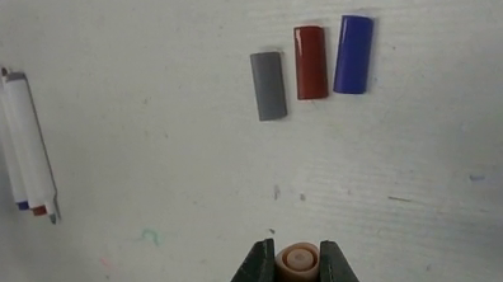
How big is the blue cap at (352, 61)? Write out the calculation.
Actual size ≈ 2.9 cm
Opposite edges: (349, 92), (358, 17)
Apparent size = sqrt((358 - 349)^2 + (92 - 17)^2) = 76 px
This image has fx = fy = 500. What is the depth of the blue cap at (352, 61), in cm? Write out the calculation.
Depth = focal length * actual size / apparent size = 500 * 2.9 / 76 = 19.1 cm
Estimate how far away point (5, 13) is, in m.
0.359
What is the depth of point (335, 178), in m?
0.218
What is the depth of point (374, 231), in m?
0.212
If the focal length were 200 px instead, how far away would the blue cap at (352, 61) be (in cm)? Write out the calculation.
Depth = focal length * actual size / apparent size = 200 * 2.9 / 76 = 7.6 cm
